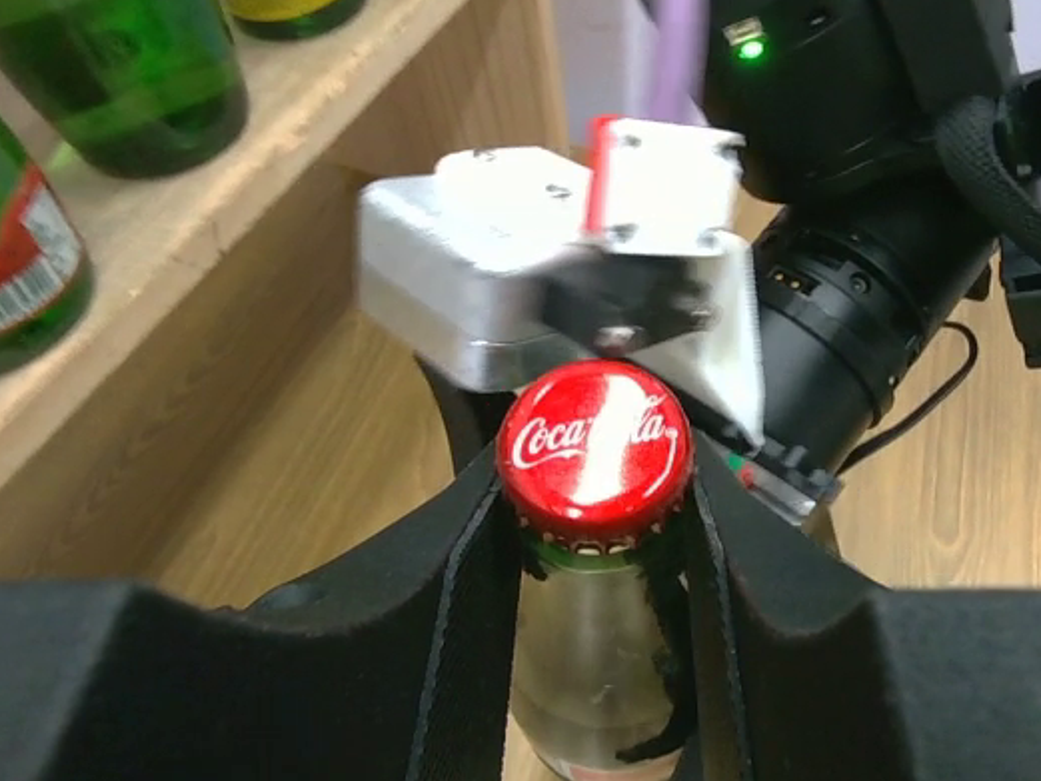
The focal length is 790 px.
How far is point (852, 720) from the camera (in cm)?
4.6
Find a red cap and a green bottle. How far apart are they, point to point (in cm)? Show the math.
Red cap: at (596, 440), depth ≈ 11.0 cm
Green bottle: at (110, 32), depth ≈ 23.0 cm
Offset in the image plane ≈ 18.5 cm
Depth offset = 23.0 − 11.0 = 12.0 cm
Total distance = √(offset in the image plane² + depth offset²) = √(18.5² + 12.0²) = 22.1 cm
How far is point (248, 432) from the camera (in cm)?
45.8
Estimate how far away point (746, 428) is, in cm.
15.9
